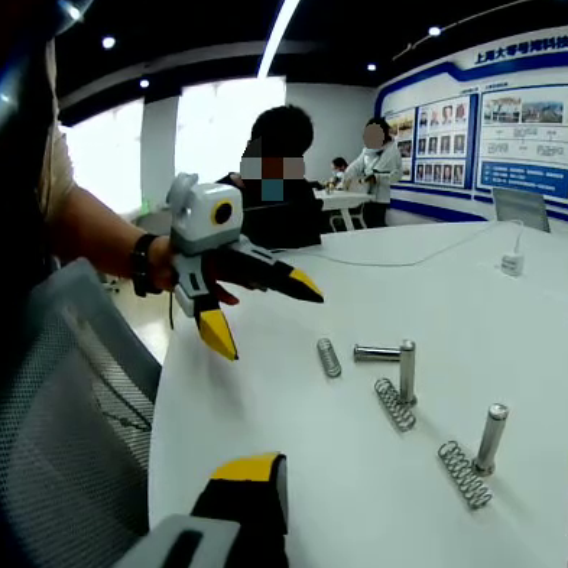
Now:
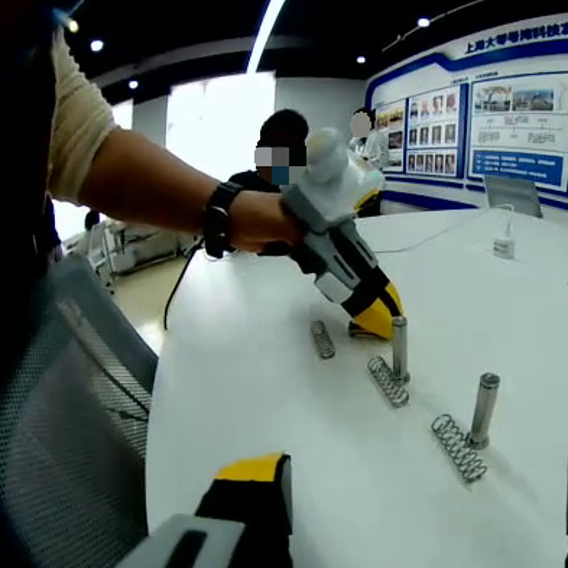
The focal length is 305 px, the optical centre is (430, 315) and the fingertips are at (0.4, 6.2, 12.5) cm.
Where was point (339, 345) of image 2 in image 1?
[346, 364]
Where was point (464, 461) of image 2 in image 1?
[470, 488]
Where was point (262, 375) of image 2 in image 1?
[267, 390]
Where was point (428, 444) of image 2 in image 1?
[434, 470]
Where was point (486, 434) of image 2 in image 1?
[492, 461]
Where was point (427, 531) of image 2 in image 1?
[431, 555]
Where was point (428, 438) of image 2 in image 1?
[434, 464]
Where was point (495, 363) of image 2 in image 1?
[501, 387]
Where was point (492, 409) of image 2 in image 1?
[499, 439]
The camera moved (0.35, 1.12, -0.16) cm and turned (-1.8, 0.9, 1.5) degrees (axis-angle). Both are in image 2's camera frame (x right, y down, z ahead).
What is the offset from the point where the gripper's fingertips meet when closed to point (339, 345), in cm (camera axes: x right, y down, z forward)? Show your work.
Match in image 1: (346, 364)
Lens distortion: small
With the camera's turn undone = (346, 364) rotated by (1.8, -0.9, -1.5) degrees = (342, 357)
Shift in y = 357 - 345 = 12 px
Pixels from centre = 357 - 315 = 42 px
Depth = (focal length · move down - pixels from centre · move ahead) / shift = (305 · 1.12 - 42 · (-0.16)) / 12 = (341.6 - (-6.72)) / 12 = 348.32 / 12 = 29.0 cm
Right of the camera ≈ -8.9 cm
Down from the camera ≈ 3.0 cm
From the fingertips = (right, down, depth) - fingertips = (-8.9, 3.0, 29.0) - (0.4, 6.2, 12.5) = (-9.3, -3.2, 16.5) cm
Between the fingers? no
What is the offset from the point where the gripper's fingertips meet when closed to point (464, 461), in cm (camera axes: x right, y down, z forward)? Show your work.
Match in image 1: (470, 488)
Lens distortion: too large to triangulate
Depth ≈ 17.5 cm
Right of the camera ≈ 2.1 cm
Down from the camera ≈ 9.2 cm
From the fingertips = (right, down, depth) - fingertips = (2.1, 9.2, 17.5) - (0.4, 6.2, 12.5) = (1.7, 3.0, 5.0) cm
Between the fingers? no
